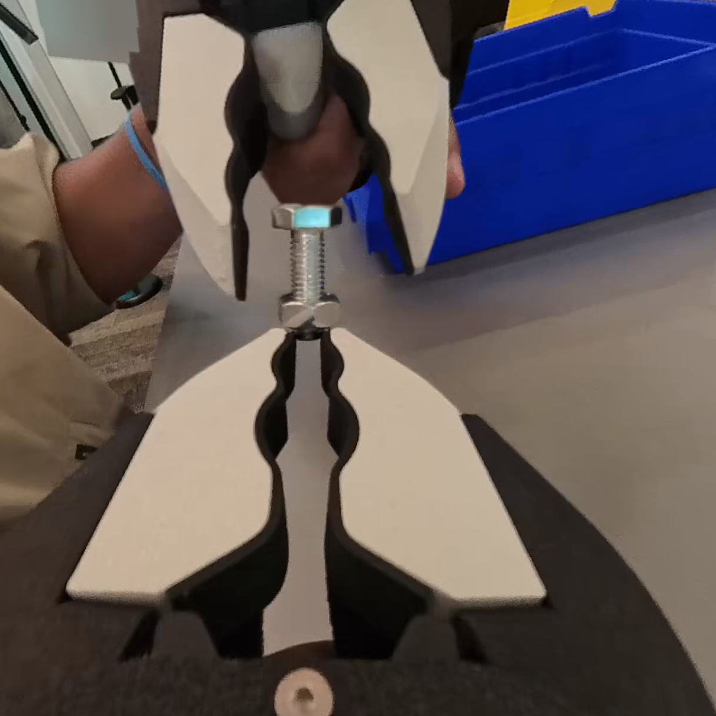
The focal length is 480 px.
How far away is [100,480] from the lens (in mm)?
75

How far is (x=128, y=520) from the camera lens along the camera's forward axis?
69 mm

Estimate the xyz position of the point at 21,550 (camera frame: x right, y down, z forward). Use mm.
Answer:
(-49, 28, 63)

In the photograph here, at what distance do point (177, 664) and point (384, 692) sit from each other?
23 mm

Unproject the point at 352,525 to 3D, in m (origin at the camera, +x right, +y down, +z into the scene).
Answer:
(-0.002, 0.026, 0.072)

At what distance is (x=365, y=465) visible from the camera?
83 millimetres

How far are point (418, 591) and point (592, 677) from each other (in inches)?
0.82

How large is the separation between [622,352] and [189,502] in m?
0.268

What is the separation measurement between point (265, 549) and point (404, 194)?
3.94 inches

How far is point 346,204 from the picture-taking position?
47.0cm

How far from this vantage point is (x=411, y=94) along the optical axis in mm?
140

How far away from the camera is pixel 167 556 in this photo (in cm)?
6.4

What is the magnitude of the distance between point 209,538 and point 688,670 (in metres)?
0.062

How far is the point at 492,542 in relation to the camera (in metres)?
0.072

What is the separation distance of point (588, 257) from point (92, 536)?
0.359 meters

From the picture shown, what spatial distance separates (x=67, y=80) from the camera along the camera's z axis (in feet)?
13.962

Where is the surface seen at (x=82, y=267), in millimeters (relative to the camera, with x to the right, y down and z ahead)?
(-219, -70, 354)

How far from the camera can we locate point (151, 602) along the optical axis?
0.059 m
